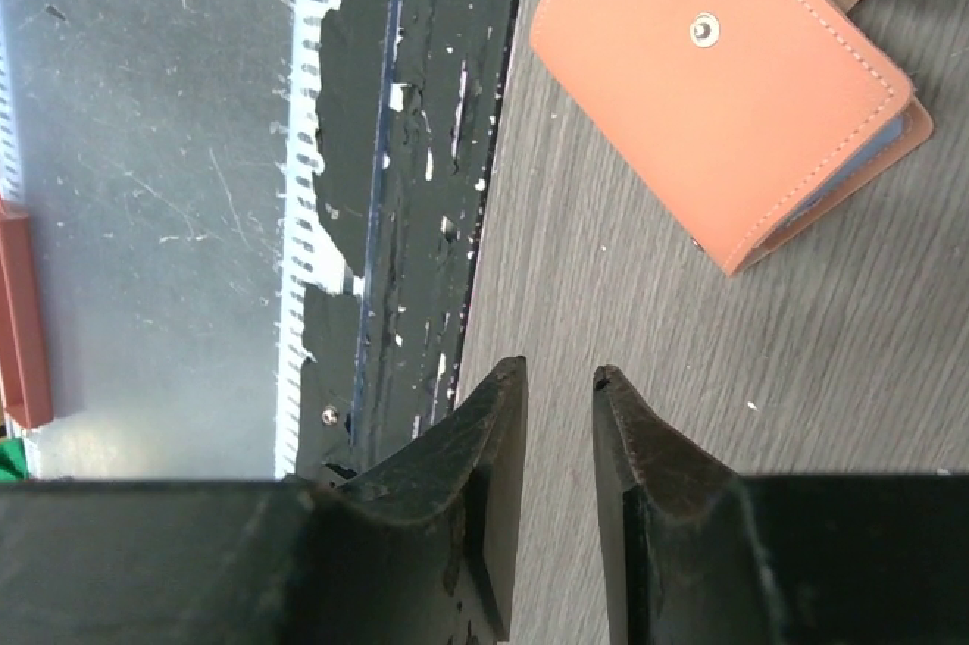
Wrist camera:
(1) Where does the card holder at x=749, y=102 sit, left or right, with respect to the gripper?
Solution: Pretty sure it's right.
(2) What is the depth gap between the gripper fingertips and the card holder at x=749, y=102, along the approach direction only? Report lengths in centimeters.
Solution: Around 6.7 cm to go.
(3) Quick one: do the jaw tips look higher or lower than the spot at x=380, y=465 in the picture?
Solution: In the picture, the jaw tips appear higher than the spot at x=380, y=465.
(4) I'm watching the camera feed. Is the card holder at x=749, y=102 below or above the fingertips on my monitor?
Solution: In the photo, the card holder at x=749, y=102 is above the fingertips.
